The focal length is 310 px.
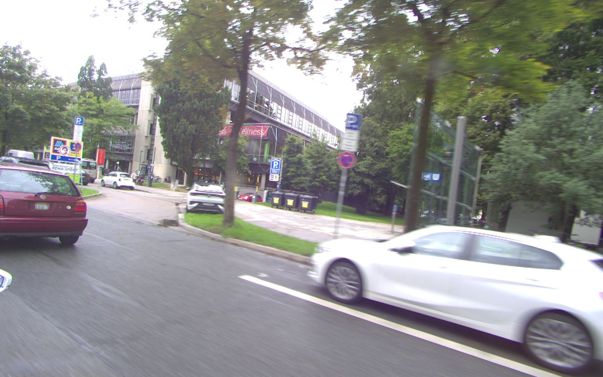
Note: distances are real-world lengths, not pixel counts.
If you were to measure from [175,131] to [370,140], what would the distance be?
2172cm

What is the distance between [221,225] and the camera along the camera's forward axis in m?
10.3

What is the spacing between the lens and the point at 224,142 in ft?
127

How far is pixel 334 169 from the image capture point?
34884 mm

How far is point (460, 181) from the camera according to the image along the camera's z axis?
16610 mm

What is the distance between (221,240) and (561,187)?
14391mm

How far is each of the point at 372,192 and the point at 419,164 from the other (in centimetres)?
3370

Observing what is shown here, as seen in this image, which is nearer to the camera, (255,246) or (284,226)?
(255,246)

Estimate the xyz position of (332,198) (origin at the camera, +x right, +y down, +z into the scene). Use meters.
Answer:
(5.26, 0.20, 55.15)

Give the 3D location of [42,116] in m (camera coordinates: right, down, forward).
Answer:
(-16.74, -4.96, 19.92)

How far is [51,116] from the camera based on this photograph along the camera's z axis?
65.8 feet

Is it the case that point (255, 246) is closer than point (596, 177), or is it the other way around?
point (255, 246)

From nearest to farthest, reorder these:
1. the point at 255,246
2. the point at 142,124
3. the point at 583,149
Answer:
the point at 255,246 < the point at 583,149 < the point at 142,124

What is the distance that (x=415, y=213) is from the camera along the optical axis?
7227mm

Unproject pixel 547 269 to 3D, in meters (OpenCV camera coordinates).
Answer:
(3.02, 0.86, 3.83)

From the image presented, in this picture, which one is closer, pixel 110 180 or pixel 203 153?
pixel 110 180

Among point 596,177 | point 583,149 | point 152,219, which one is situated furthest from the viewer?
point 596,177

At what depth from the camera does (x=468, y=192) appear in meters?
14.8

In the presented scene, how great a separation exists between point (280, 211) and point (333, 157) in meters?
16.0

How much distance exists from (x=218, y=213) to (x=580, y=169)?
16.6m

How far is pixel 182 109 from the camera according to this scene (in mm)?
33712

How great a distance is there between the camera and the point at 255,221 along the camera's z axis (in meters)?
14.2

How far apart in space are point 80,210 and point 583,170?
18.4 metres
